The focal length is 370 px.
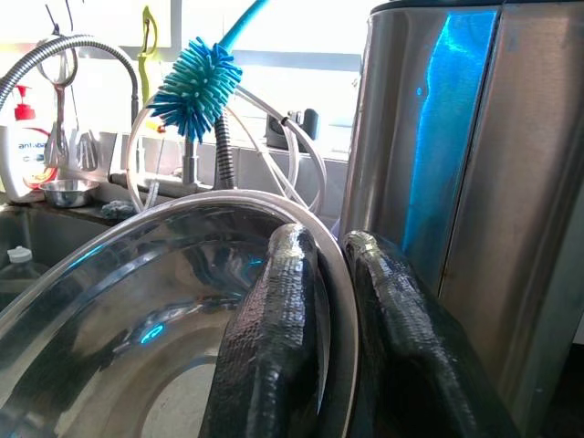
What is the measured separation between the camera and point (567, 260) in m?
0.143

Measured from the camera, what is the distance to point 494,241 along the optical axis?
14.7cm

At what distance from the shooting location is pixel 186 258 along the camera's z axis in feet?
0.547

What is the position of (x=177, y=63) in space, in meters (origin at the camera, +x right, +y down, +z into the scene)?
(-0.100, -0.135, 0.322)

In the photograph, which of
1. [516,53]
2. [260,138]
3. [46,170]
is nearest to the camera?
[516,53]

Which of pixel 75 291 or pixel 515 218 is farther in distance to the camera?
pixel 75 291

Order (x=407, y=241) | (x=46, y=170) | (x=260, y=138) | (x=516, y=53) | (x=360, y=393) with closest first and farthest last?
(x=360, y=393) < (x=516, y=53) < (x=407, y=241) < (x=260, y=138) < (x=46, y=170)

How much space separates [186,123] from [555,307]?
11.53 inches

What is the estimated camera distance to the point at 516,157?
0.137 metres

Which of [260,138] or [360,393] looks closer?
[360,393]

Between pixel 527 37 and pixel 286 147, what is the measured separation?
1.257 feet

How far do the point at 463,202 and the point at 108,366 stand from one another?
166 millimetres

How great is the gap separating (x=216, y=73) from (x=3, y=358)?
0.260m

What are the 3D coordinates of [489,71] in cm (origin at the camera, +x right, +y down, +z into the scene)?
(7.5, -5.4, 13.6)

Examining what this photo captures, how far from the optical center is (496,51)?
0.439 feet

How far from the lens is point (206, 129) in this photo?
32.5 centimetres

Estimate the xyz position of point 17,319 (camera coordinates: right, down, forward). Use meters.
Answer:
(-0.113, 0.043, 0.150)

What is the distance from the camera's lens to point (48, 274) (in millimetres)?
162

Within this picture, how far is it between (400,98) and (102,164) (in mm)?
586

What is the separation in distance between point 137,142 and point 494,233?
50.6 centimetres

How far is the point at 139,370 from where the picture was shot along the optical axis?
156 millimetres

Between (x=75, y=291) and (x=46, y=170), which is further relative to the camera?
(x=46, y=170)

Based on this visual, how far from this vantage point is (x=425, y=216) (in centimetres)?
15.6
